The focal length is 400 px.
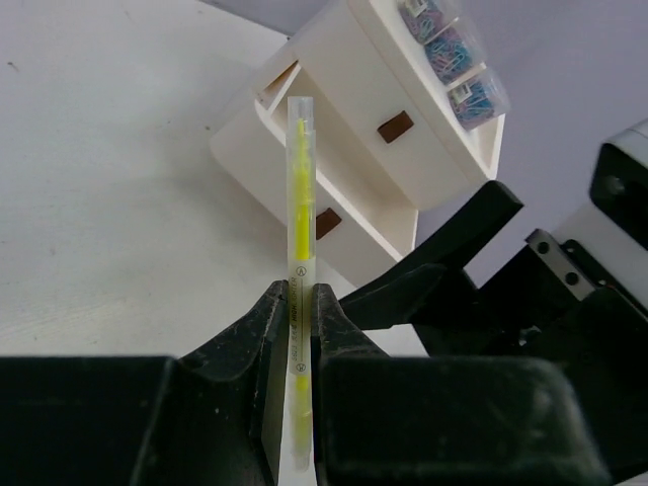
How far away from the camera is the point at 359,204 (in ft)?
1.771

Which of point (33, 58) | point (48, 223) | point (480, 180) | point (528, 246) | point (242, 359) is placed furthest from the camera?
point (480, 180)

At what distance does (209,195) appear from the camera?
0.474 metres

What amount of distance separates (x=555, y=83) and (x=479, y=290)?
621 millimetres

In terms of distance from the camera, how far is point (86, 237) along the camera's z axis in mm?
353

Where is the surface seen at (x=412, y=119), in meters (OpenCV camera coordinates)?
(0.107, -0.140, 0.439)

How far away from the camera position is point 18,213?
320 millimetres

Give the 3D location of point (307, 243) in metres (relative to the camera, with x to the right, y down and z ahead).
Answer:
(-0.003, -0.001, 0.132)

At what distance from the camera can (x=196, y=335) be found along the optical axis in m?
0.400

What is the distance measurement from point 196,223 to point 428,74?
32.2 cm

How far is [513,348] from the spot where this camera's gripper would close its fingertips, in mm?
125

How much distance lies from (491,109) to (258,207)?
31.1cm

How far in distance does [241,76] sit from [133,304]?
1.290 ft

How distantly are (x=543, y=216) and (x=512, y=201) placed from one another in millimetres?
607

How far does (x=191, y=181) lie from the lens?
0.461 m

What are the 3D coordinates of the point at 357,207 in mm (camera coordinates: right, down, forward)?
(56, -54, 541)

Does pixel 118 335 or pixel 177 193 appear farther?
pixel 177 193

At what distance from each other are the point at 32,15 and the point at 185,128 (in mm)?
174

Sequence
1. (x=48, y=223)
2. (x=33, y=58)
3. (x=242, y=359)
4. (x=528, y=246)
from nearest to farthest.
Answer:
(x=242, y=359), (x=528, y=246), (x=48, y=223), (x=33, y=58)

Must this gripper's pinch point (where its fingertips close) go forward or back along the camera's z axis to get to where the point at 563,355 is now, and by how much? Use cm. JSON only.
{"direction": "forward", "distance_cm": 2.3}

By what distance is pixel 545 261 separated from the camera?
19.4cm

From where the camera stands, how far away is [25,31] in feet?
1.232

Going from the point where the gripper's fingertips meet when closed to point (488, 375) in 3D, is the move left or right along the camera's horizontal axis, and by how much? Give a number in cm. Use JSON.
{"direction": "right", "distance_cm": 2.0}

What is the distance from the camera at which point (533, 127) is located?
2.281 ft

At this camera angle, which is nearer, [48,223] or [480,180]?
[48,223]

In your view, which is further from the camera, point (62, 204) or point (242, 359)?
point (62, 204)

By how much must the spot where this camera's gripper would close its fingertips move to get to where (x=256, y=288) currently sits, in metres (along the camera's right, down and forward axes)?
(-0.067, 0.033, 0.331)
